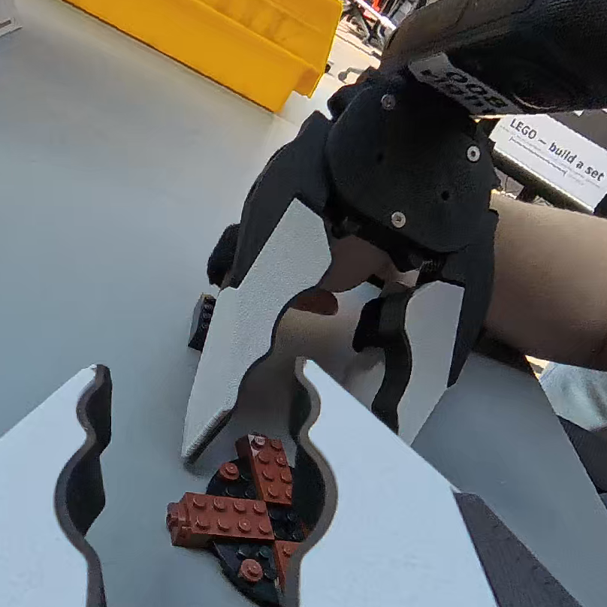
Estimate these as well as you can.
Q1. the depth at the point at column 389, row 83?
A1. 25.1 centimeters

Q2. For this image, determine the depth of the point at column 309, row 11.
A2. 57.6 centimeters

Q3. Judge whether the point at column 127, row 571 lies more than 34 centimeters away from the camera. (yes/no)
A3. No

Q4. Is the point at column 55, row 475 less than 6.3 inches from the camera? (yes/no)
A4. Yes

